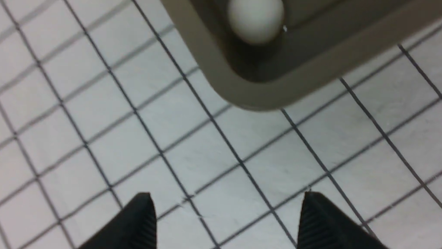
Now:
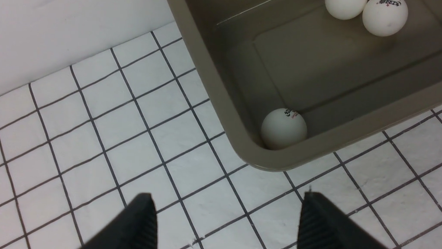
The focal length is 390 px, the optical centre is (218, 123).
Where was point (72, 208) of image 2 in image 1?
[37, 174]
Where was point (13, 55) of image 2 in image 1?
out of view
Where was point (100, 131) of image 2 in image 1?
[52, 78]
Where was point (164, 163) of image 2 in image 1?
[135, 110]
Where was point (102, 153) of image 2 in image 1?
[60, 106]
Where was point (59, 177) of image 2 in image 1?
[15, 139]
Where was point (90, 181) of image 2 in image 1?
[51, 140]
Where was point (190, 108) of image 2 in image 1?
[156, 38]
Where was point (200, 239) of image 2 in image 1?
[190, 197]
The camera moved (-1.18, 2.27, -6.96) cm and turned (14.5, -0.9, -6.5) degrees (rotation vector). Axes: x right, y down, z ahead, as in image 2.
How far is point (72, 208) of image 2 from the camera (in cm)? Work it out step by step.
In image 1: (37, 174)
Lens distortion: small
Corrected for the turn = (37, 174) rotated by (-14.5, 0.9, 6.5) degrees = (23, 257)
Parallax in x = 23 − 72 = -49 px
Pixels from centre = 23 − 218 = -195 px
Depth = (focal length × move right − pixels from centre × move ahead) / parallax = (390 × (-1.18) − (-195) × (-6.96)) / (-49) = (-460.2 − 1357.2) / (-49) = -1817.4 / (-49) = 37.1 cm
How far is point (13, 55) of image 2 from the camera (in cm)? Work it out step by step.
In image 1: out of view, so can't triangulate
Depth by eye ≈ 38.5 cm
